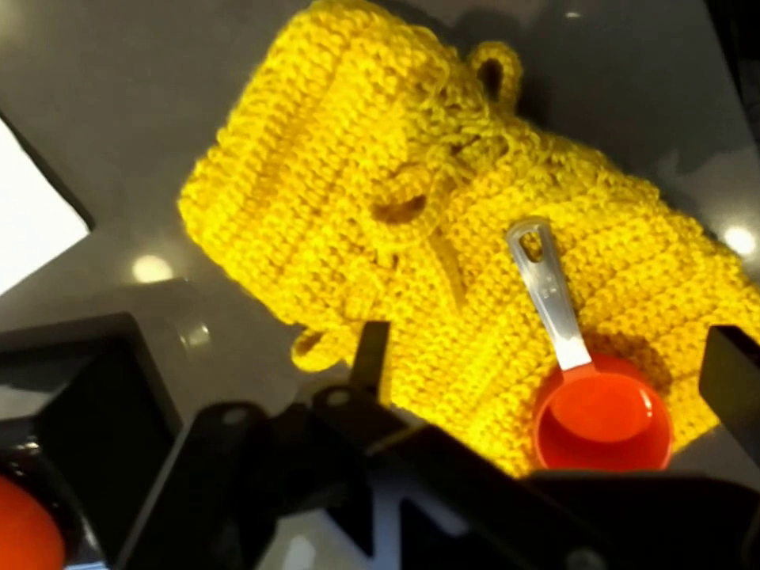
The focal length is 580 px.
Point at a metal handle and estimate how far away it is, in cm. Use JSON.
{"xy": [542, 274], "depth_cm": 26.2}
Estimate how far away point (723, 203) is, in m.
0.273
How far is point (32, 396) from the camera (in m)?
0.268
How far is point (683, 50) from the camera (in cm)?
24.7
